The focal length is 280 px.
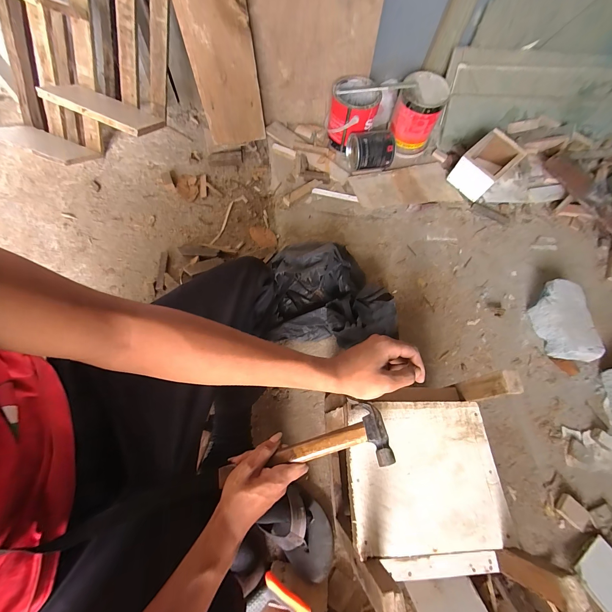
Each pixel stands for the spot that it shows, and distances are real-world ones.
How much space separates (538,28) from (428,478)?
1.340m

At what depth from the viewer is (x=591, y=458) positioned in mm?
665

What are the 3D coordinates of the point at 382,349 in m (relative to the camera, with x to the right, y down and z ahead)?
(0.097, 0.055, 0.360)

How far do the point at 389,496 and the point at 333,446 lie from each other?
0.105m

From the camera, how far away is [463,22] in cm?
87.6

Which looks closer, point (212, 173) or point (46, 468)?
point (46, 468)

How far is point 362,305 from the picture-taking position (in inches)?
25.36

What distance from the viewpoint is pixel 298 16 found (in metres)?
0.833

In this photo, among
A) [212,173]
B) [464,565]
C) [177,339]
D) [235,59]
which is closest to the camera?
[177,339]

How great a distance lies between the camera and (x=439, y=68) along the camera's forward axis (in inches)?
38.68

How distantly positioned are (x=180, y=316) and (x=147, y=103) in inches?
45.66

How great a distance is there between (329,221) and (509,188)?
64.5cm

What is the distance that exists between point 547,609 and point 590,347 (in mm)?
565

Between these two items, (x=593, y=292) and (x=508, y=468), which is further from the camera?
(x=593, y=292)

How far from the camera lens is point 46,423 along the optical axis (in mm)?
314

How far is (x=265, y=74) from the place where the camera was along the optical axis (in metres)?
0.899

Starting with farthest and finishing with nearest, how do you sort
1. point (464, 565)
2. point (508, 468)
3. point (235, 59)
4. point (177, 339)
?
1. point (235, 59)
2. point (508, 468)
3. point (464, 565)
4. point (177, 339)

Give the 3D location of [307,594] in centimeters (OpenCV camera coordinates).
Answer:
(0.2, 54.0, 52.9)

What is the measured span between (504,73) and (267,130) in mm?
798

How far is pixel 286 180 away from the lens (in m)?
0.920

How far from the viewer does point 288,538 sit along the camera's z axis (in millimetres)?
536

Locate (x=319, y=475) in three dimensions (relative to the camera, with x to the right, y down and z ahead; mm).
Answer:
(31, 377, 628)

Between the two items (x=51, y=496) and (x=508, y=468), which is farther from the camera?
(x=508, y=468)
